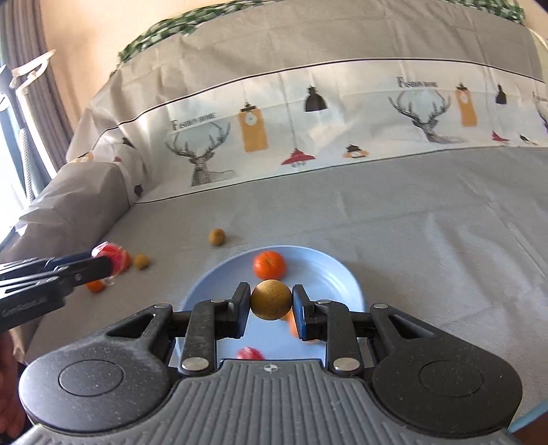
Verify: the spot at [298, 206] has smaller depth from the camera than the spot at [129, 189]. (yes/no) Yes.
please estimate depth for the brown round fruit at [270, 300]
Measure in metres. Maybe 0.128 metres.
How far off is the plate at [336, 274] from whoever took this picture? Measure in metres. The depth is 0.281 metres.
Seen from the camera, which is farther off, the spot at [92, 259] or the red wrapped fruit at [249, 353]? The red wrapped fruit at [249, 353] is further.
